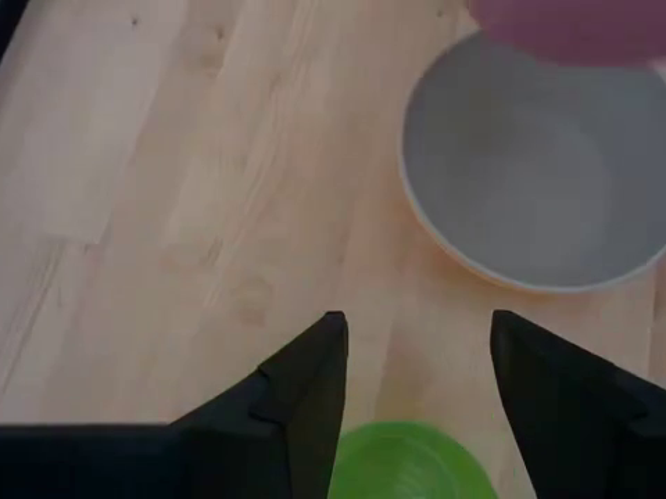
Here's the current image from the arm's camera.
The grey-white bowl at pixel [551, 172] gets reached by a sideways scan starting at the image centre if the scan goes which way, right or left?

right

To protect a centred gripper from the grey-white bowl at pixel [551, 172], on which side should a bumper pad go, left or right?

right

